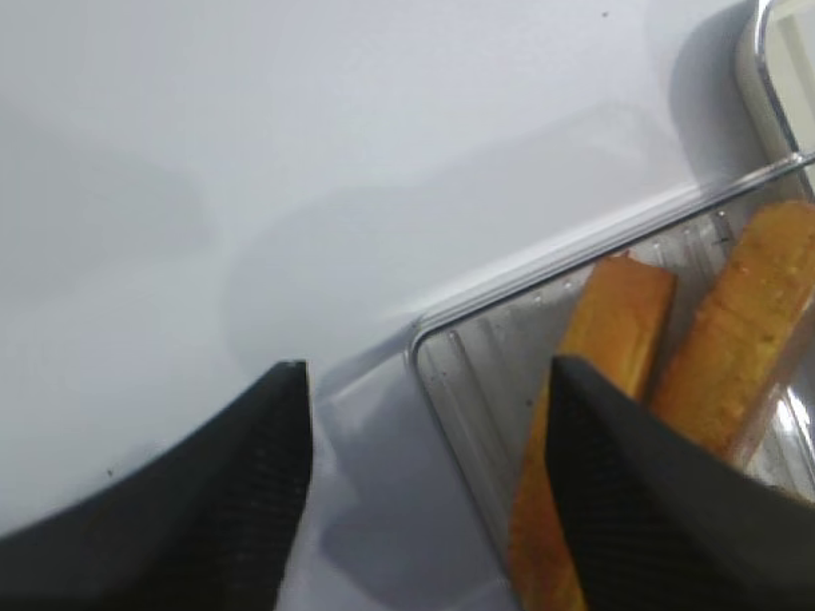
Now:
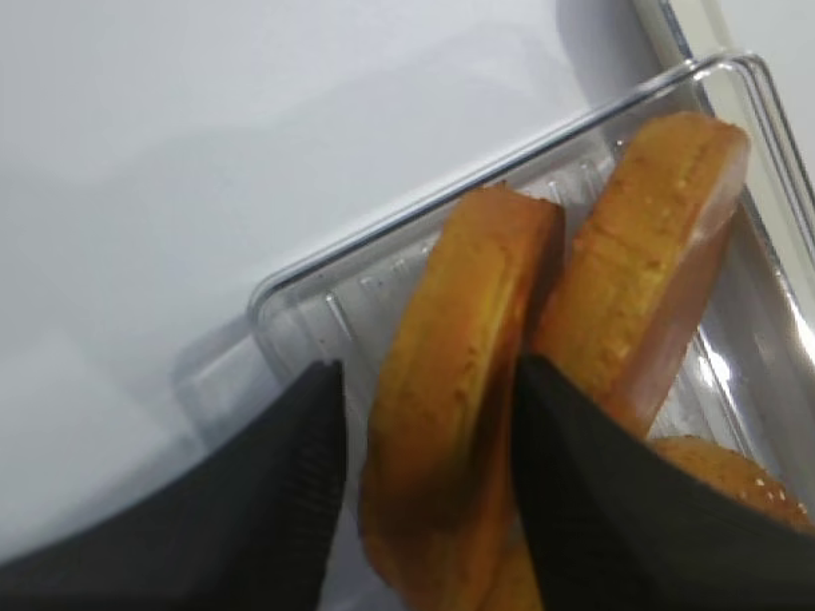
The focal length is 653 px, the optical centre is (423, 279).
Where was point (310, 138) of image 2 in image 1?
[446, 198]
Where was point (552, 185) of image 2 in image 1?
[656, 247]
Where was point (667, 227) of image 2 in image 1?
[780, 307]
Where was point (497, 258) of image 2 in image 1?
[633, 325]
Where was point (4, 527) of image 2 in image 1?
hidden
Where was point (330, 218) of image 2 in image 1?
[458, 267]
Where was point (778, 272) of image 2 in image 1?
out of view
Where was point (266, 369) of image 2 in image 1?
[394, 395]
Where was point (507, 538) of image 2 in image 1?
hidden
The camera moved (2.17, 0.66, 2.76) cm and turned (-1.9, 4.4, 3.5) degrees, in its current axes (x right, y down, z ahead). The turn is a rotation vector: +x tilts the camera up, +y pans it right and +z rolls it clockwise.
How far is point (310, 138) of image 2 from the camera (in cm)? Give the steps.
Match in image 1: (446, 198)
Lens distortion: small
Corrected for the turn = (446, 198) rotated by (1.9, -4.4, -3.5) degrees = (390, 176)
Parallax in x = 390 - 310 = 80 px
Pixels from centre = 390 - 423 = -33 px
Depth = (focal length * move right - pixels from centre * move ahead) / parallax = (653 * 2.17 - (-33) * 2.76) / 80 = (1417.01 - (-91.08)) / 80 = 1508.09 / 80 = 18.9 cm
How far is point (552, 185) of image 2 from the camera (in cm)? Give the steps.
Match in image 1: (656, 247)
Lens distortion: small
Corrected for the turn = (656, 247) rotated by (1.9, -4.4, -3.5) degrees = (598, 214)
Parallax in x = 598 - 552 = 46 px
Pixels from centre = 598 - 423 = 175 px
Depth = (focal length * move right - pixels from centre * move ahead) / parallax = (653 * 2.17 - 175 * 2.76) / 46 = (1417.01 - 483) / 46 = 934.01 / 46 = 20.3 cm
